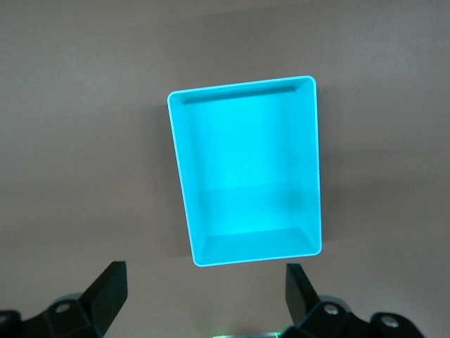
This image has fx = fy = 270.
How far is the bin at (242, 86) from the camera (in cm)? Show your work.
Actual size: about 23.7 cm
Edge pixels: (180, 180), (319, 164)
Size in the image = sqrt((319 - 180)^2 + (180 - 164)^2) = 140 px
Distance = focal length * actual size / size in the image = 270 * 23.7 / 140 = 45.7 cm
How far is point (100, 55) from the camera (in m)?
0.516
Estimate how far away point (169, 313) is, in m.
0.641
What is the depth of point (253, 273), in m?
0.614
